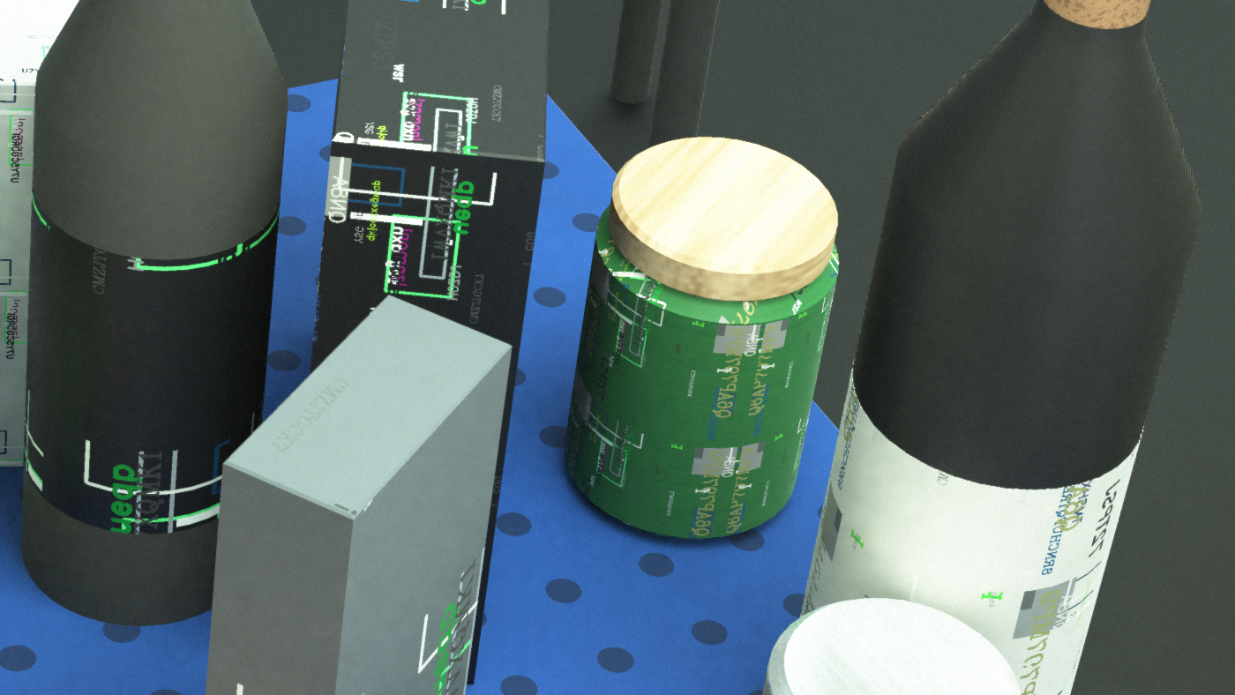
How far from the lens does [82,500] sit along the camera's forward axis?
1.157m

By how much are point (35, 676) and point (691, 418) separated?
0.231 metres

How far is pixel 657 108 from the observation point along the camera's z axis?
2.139 m

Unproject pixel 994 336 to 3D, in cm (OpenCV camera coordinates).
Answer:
(10.5, -0.3, 102.0)

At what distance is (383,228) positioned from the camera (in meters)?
1.070

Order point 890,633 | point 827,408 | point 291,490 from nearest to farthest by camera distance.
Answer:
1. point 291,490
2. point 890,633
3. point 827,408

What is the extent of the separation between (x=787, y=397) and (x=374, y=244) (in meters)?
0.202

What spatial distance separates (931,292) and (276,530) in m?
0.197

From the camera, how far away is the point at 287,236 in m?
1.361

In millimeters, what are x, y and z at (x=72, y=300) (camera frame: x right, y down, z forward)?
(-166, -14, 1112)

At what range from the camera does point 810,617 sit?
3.493 feet

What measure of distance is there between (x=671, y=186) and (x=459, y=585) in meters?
0.198

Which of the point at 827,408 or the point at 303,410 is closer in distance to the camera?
the point at 303,410

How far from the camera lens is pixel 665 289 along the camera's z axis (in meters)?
1.191

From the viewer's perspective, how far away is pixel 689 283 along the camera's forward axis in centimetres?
118.5

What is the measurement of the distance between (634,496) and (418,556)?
0.223m

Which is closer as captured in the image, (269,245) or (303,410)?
(303,410)

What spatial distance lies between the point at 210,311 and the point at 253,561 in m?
0.143

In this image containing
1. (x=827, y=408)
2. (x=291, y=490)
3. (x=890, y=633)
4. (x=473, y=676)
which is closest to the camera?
(x=291, y=490)

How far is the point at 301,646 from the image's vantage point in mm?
1000

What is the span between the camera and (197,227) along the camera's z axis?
1091 millimetres

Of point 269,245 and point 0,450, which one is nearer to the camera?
point 269,245

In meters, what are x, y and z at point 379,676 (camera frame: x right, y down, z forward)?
(-0.067, 0.093, 1.034)
